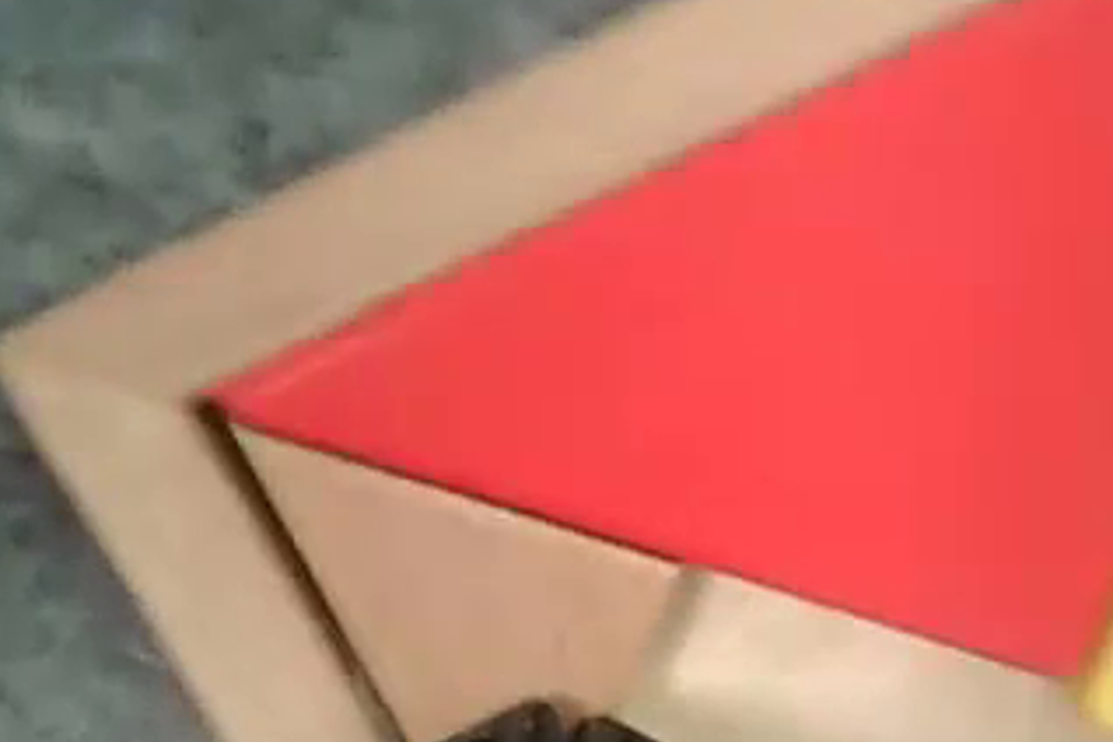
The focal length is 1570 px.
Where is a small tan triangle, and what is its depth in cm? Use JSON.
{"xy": [477, 610], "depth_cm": 12.3}
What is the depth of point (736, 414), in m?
0.119
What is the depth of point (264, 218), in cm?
11.1
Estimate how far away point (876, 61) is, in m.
0.112
